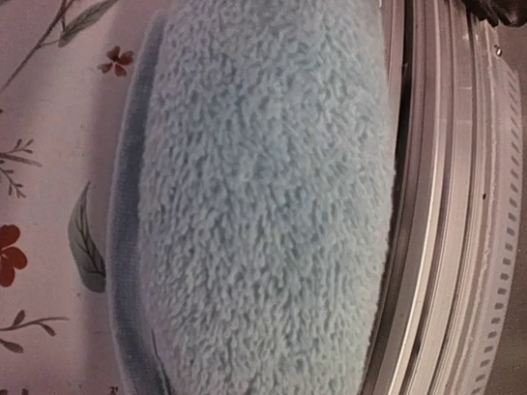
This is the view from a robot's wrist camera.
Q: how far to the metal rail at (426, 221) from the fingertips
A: 10.8 cm
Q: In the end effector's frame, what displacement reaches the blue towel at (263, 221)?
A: left by 0.1 cm / up by 6.3 cm / back by 1.7 cm
